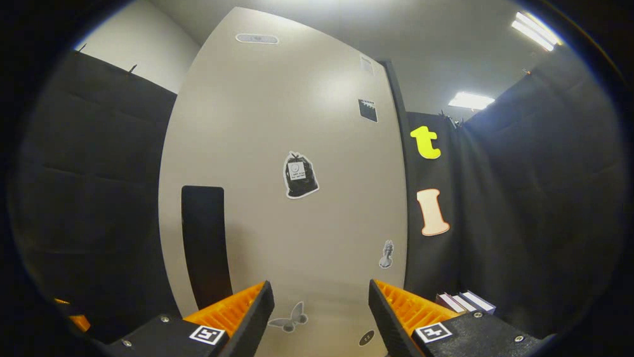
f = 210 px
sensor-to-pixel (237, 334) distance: 6.6 centimeters
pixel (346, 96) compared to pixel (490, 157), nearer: pixel (346, 96)
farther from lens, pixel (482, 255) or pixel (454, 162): pixel (454, 162)
